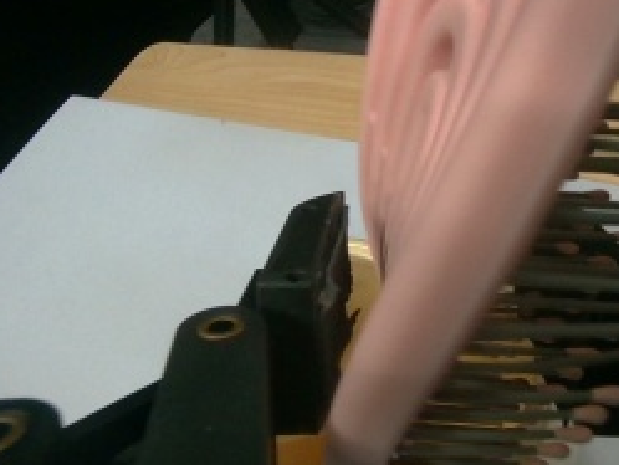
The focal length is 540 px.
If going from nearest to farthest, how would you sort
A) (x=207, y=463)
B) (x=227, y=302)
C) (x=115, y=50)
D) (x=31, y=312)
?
1. (x=207, y=463)
2. (x=227, y=302)
3. (x=31, y=312)
4. (x=115, y=50)

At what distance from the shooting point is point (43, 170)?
472 mm

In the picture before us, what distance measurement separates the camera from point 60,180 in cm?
45.4

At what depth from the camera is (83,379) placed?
0.328 metres

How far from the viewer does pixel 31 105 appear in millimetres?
1090

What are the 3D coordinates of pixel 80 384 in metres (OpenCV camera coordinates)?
(-0.127, 0.085, 0.327)

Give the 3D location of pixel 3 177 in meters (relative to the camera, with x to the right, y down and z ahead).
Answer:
(-0.256, -0.047, 0.492)

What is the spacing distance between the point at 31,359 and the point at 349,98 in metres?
0.268

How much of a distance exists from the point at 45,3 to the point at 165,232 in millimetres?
916

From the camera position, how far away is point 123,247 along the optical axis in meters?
0.377

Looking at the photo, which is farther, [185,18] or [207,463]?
[185,18]

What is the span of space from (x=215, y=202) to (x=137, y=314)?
8.3 cm

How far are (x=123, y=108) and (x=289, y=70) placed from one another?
0.147 meters

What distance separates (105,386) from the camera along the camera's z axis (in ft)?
1.044

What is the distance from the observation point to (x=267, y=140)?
378 millimetres

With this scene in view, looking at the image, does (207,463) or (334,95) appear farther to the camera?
(334,95)

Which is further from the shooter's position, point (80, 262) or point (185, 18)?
point (185, 18)

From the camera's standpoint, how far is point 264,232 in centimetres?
33.1

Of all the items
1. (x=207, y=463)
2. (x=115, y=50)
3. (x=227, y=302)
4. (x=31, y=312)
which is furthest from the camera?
(x=115, y=50)

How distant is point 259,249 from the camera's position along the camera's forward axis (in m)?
0.325

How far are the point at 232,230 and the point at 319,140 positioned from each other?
81mm

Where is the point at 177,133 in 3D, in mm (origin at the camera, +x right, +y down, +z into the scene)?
(-98, -76, 426)

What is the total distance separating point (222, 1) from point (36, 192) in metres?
1.076
